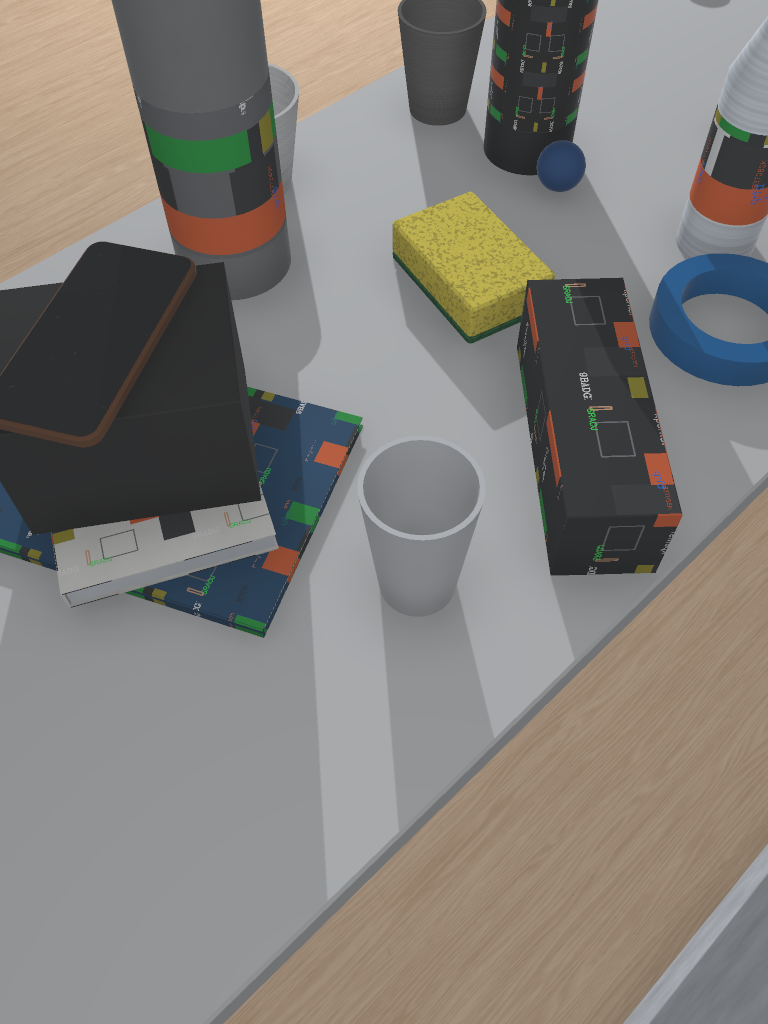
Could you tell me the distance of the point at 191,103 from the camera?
56.3 cm

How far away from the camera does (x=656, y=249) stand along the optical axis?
0.725m

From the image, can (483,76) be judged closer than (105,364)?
No

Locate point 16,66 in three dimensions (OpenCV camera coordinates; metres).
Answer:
(-0.832, -1.008, 2.073)

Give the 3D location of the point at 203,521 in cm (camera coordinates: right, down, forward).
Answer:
(-10.9, 0.6, 55.4)

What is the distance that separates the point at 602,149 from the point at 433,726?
54.7 centimetres

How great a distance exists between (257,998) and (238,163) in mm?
880

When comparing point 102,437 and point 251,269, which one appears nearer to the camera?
point 102,437

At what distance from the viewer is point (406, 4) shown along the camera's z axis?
0.772 meters

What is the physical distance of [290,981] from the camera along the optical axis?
1032 mm

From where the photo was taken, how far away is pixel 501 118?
74.9cm

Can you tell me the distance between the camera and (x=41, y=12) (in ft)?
7.227

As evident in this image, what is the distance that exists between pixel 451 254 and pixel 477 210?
5.4cm

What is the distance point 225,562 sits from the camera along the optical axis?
0.556 meters

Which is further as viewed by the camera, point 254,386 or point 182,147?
point 254,386

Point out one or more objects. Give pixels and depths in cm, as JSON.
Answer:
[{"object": "sponge", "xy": [467, 264], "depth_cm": 66.6}, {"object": "ball", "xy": [561, 166], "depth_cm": 73.5}]

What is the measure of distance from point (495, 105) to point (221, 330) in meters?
0.374

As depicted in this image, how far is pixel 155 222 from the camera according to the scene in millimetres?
749
